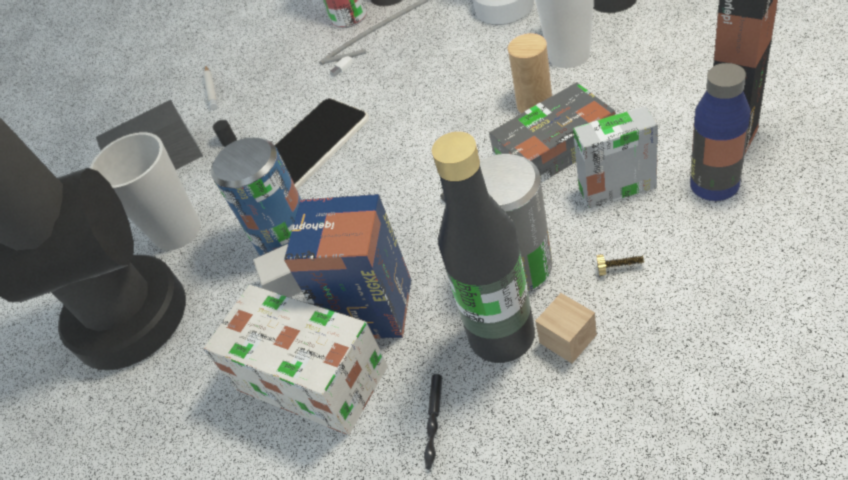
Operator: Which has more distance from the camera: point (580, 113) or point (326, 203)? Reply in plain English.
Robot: In this photo, of point (326, 203) and point (580, 113), the more distant one is point (580, 113).
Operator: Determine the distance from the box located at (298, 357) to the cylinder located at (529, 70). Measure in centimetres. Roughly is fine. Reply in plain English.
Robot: Between the box located at (298, 357) and the cylinder located at (529, 70), the distance is 39 cm.
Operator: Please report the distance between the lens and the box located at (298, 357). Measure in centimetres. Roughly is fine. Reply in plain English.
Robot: The depth at the box located at (298, 357) is 62 cm.
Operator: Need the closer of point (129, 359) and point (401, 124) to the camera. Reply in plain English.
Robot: Looking at point (129, 359) and point (401, 124), the camera sits closer to point (129, 359).
